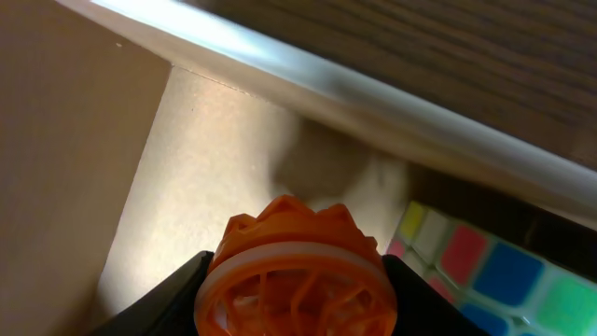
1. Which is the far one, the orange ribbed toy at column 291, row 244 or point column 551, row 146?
Point column 551, row 146.
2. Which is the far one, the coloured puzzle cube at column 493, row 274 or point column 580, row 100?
Point column 580, row 100.
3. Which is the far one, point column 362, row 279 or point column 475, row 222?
Point column 475, row 222.
